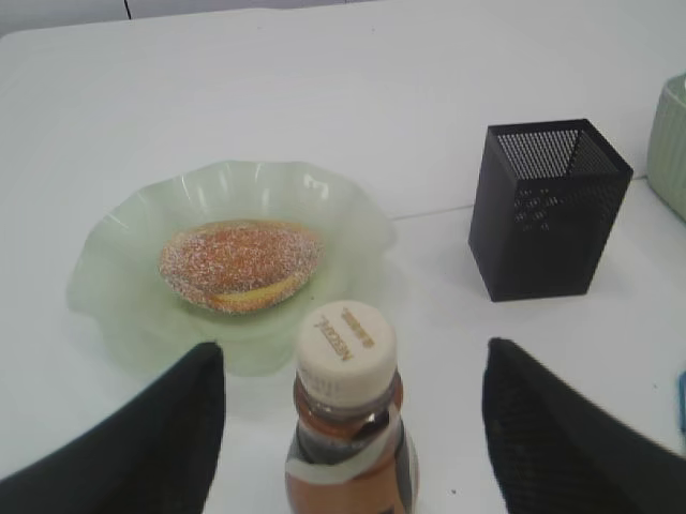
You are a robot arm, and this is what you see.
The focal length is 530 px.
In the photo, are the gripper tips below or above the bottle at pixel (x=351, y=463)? Above.
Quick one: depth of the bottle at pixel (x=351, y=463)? About 181 mm.
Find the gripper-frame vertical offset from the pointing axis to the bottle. 63 mm down.
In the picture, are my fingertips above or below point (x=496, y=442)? Above.
